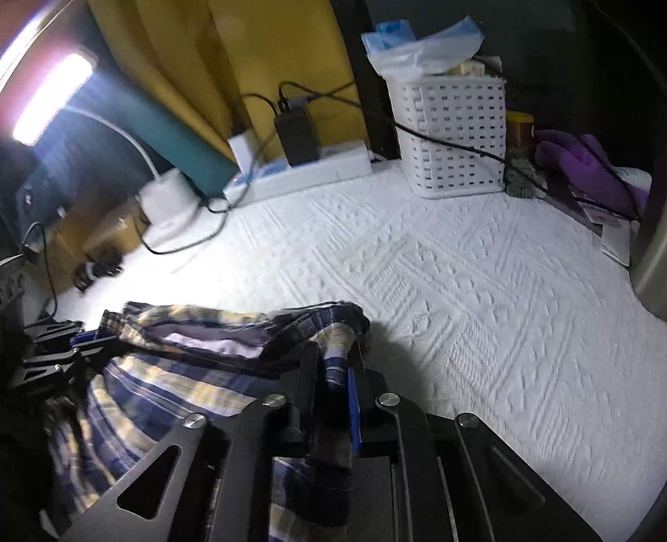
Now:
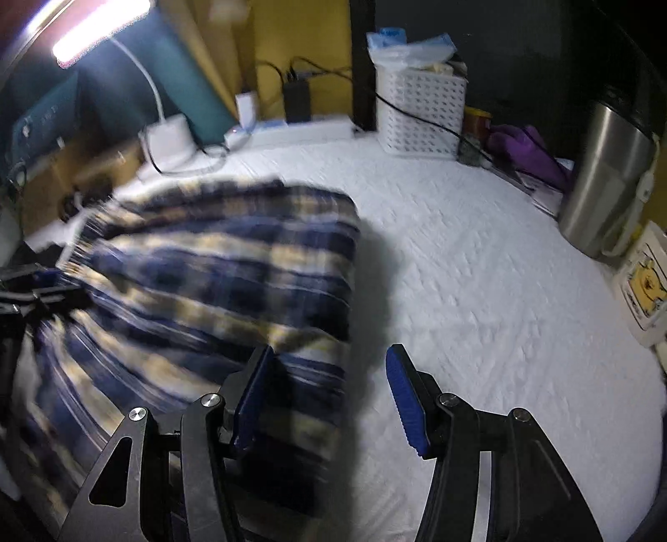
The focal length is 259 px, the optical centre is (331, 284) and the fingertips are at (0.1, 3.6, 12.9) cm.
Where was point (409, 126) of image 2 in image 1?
[440, 157]
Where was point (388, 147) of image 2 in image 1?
[417, 186]
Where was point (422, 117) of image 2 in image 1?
[455, 142]
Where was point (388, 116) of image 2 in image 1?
[411, 146]
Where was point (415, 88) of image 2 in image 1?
[440, 102]
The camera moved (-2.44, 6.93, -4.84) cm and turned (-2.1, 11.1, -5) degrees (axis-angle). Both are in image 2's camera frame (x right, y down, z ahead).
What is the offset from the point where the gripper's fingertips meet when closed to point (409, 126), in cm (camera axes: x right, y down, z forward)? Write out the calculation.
Same point in image 1: (440, 157)
Lens distortion: too large to triangulate
Estimated depth ~ 23.5 cm
Right of the camera ~ 8.5 cm
Down from the camera ~ -17.3 cm
Offset = (right, down, depth) - fingertips = (8.5, -17.3, 23.5) - (0.1, 3.6, 12.9) = (8.4, -20.9, 10.6) cm
Between the fingers? no
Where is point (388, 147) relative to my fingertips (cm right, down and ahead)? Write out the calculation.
Same point in image 1: (417, 186)
Lens distortion: too large to triangulate
Estimated depth ~ 26.5 cm
Right of the camera ~ 6.6 cm
Down from the camera ~ -16.0 cm
Offset = (right, down, depth) - fingertips = (6.6, -16.0, 26.5) - (0.1, 3.6, 12.9) = (6.5, -19.6, 13.6) cm
Between the fingers? no
